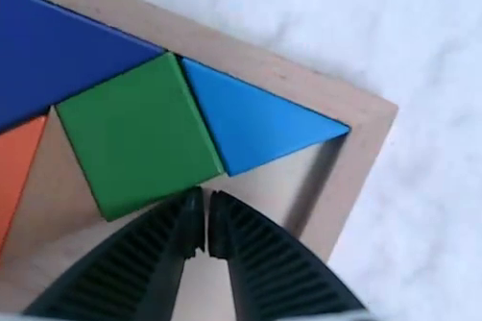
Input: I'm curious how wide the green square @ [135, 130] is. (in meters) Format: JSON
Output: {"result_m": 0.04}
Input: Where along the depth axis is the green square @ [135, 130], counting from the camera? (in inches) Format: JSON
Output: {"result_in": 5}
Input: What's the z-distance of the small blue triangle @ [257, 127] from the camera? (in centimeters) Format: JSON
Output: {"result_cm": 12}
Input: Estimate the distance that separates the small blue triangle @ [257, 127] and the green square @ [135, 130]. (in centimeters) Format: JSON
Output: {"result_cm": 3}
